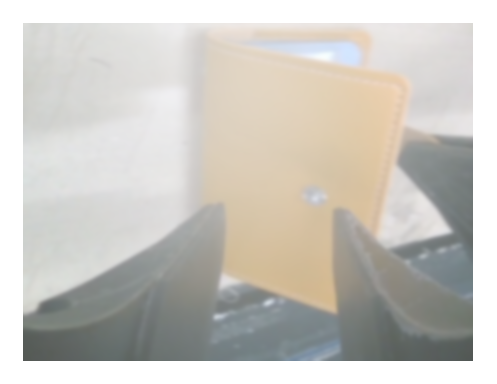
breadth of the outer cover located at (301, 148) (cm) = 7
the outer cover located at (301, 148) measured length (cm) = 11
